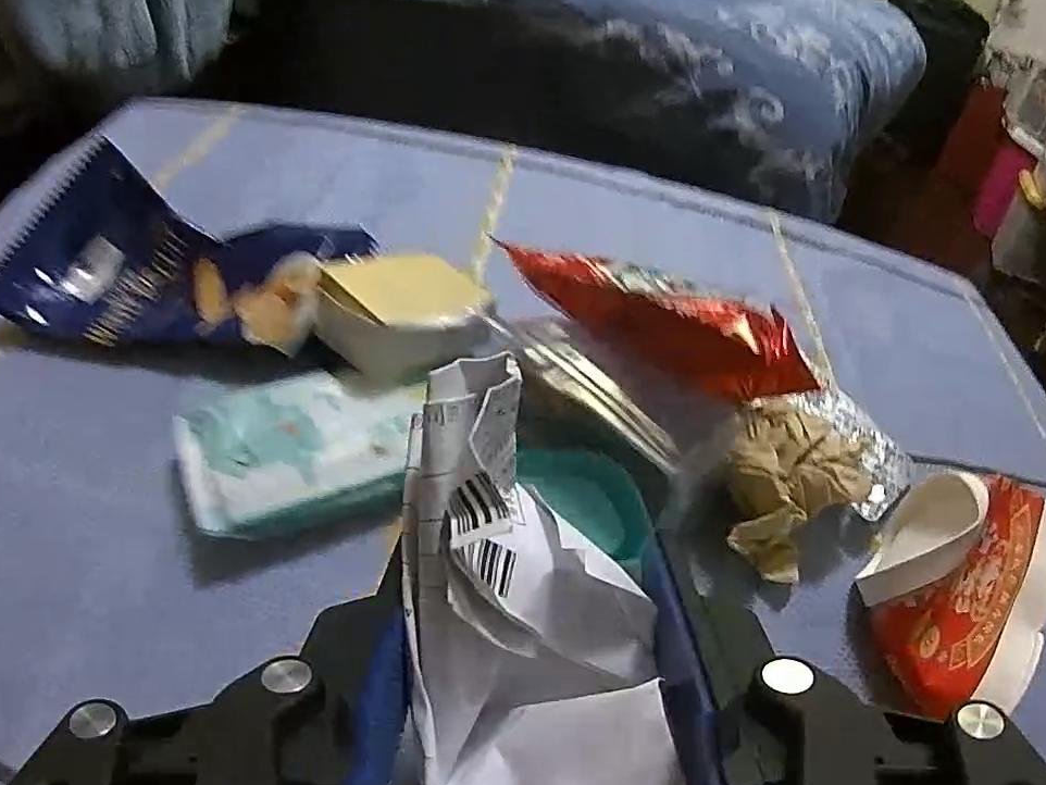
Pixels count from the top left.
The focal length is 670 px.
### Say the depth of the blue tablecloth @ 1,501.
About 14.4 cm from the camera.

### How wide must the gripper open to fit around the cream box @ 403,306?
5.4 cm, roughly.

